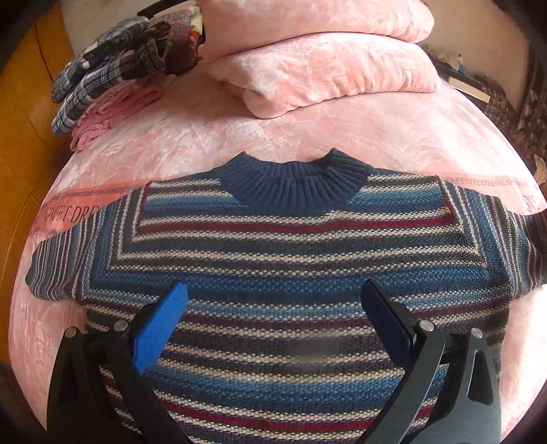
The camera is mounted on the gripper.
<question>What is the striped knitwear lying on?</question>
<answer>It is lying on a bed with a pink cover.</answer>
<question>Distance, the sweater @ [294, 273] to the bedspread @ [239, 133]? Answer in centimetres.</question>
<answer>approximately 25.7 cm</answer>
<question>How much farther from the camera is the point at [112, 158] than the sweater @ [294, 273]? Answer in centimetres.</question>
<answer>approximately 18.6 cm</answer>
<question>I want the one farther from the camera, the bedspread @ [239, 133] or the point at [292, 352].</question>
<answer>the bedspread @ [239, 133]</answer>
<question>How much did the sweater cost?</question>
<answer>I can't tell the sweater's cost from the photo.</answer>
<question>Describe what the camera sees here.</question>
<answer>A striped knitted sweater in navy, cream and dark red is spread out on a bed with a pink cover. Pink pillows and a pile of folded fabric, some of it plaid, are at the far end of the bed. Dark gripper fingers reach in from the bottom of the view.</answer>
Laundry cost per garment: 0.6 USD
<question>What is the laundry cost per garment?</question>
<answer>0.6 USD</answer>
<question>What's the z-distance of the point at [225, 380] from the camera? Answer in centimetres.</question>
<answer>approximately 14.1 cm</answer>
